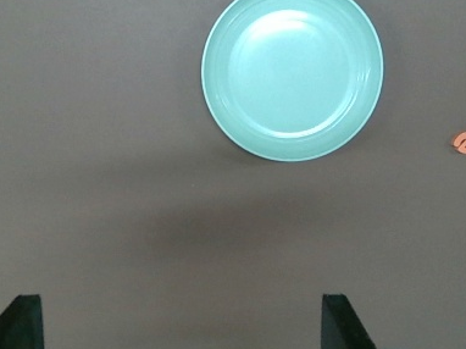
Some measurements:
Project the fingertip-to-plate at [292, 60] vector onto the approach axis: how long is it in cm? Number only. 37.6
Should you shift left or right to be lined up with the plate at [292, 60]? right
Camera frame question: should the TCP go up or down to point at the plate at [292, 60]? up
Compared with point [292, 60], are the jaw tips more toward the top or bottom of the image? bottom
